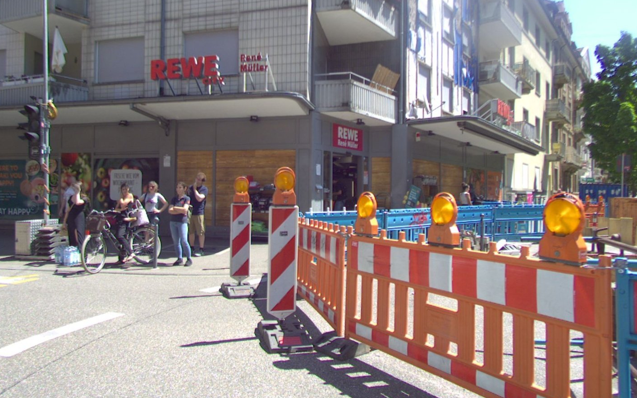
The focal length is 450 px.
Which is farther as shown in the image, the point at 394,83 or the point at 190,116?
the point at 394,83

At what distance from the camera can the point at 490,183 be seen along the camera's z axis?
22.0 meters

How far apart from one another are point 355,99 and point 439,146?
541 centimetres

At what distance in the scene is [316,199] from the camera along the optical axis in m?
12.1

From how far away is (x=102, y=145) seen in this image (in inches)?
518

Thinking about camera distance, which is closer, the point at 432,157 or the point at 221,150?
the point at 221,150

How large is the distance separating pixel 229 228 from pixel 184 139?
9.33 ft

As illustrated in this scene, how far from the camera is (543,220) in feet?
42.9

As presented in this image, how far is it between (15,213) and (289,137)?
9.40m

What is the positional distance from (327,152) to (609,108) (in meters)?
31.3

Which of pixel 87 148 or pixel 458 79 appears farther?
pixel 458 79

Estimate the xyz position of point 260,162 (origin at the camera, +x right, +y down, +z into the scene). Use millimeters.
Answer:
(-1605, -991, 12328)

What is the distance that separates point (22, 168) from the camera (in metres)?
13.7

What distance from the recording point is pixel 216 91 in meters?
10.7

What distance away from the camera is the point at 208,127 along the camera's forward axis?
1258 cm

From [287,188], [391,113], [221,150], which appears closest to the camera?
[287,188]

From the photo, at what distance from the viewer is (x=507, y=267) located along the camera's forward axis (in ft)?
32.3

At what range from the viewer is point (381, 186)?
48.4 feet

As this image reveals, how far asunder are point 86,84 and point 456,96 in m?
13.7

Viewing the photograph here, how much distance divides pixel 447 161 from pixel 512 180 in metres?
10.9

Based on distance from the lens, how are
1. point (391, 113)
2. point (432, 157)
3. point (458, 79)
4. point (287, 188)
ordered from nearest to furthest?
1. point (287, 188)
2. point (391, 113)
3. point (432, 157)
4. point (458, 79)

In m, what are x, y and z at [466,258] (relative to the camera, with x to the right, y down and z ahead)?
(3.14, 1.23, 10.12)

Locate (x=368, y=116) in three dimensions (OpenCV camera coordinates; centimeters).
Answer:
(138, -226, 1278)
